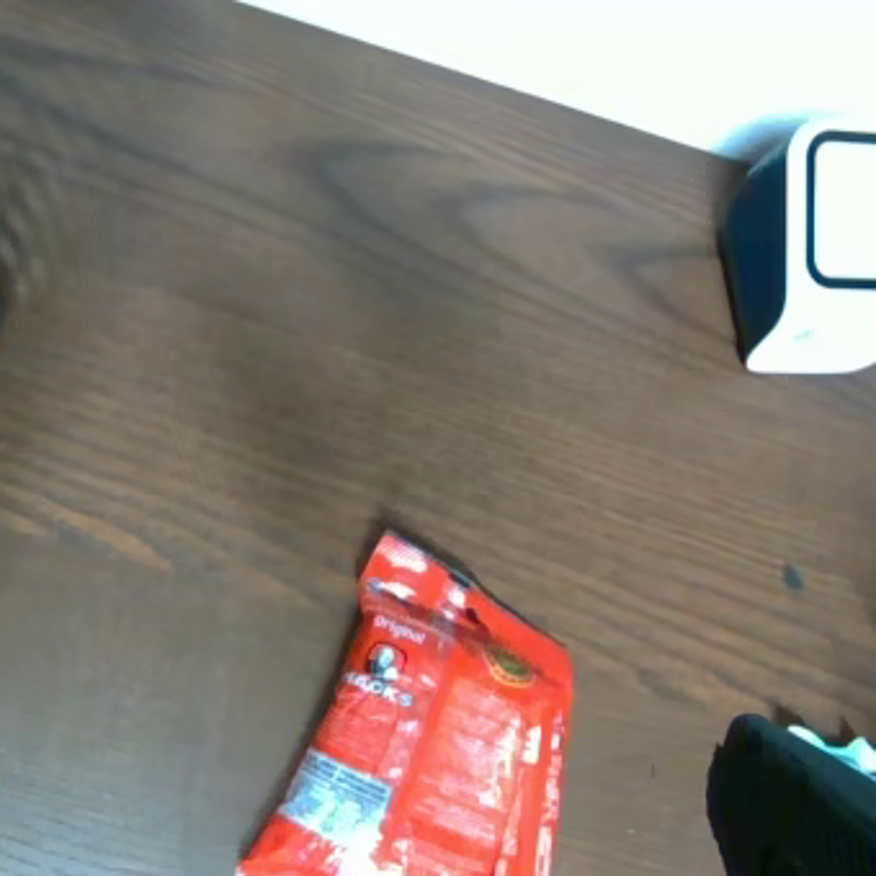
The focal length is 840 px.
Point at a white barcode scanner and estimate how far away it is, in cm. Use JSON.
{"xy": [825, 235], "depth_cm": 44.5}
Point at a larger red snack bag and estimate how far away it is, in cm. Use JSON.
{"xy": [413, 828], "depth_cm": 36.3}
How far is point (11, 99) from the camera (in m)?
0.478
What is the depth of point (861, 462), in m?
0.493
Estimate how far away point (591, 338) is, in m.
0.490
